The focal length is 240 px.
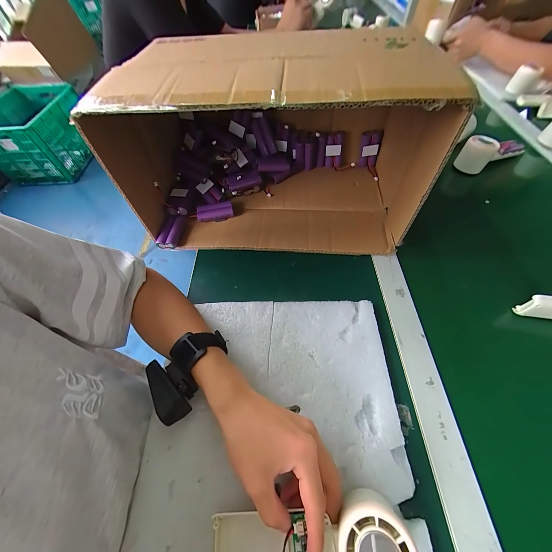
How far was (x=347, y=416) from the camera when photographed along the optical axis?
265 millimetres

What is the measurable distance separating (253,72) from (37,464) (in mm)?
445

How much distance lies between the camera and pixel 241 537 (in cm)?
21.1

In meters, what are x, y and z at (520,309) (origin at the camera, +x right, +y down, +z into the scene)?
(0.336, 0.046, 0.324)

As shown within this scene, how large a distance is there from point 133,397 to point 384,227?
1.484 ft

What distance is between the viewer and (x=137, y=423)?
0.847 feet

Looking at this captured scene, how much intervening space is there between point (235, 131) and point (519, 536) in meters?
0.87

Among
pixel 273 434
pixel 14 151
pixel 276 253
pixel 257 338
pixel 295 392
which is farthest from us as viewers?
pixel 14 151

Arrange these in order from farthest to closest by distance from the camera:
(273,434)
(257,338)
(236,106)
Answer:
(257,338) → (236,106) → (273,434)

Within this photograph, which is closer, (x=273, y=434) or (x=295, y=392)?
(x=273, y=434)

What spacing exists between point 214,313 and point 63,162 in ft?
6.85

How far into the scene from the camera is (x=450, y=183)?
1.844ft

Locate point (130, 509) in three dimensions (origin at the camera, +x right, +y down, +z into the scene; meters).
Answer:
(-0.143, 0.229, 0.232)

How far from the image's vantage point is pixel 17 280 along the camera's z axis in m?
0.18

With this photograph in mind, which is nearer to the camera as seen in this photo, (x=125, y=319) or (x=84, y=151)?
(x=125, y=319)

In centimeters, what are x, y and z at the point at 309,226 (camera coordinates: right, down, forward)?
(6.3, -9.4, 44.4)

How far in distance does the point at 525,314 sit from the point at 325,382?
29.6 centimetres

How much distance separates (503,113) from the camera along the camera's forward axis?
0.66 meters

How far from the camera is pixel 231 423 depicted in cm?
21.0

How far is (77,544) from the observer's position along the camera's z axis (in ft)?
0.57

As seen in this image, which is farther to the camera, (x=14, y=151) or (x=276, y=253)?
(x=14, y=151)

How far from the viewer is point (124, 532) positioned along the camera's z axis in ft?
0.72

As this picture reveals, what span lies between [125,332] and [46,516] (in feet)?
0.58
